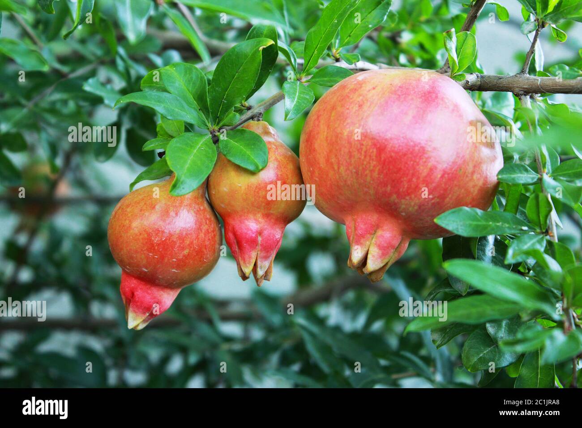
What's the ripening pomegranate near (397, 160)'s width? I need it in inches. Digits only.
3.3

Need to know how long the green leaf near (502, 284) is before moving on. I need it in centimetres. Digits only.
4.8

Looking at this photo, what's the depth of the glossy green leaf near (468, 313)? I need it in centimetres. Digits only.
34.7

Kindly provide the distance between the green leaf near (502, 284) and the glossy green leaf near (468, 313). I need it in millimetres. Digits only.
19

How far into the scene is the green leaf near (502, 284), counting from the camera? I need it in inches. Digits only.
13.4

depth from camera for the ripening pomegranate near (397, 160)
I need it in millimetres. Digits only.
368

